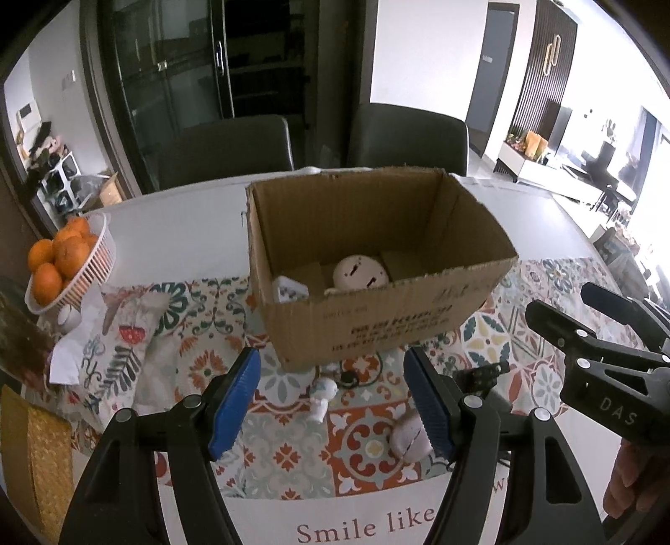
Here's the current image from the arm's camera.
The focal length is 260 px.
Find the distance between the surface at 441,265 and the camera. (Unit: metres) 0.334
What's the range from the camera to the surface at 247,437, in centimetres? 23.3
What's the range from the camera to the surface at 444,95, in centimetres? 102.9
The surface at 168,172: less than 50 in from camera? yep
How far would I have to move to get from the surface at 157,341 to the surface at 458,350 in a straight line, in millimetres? 405
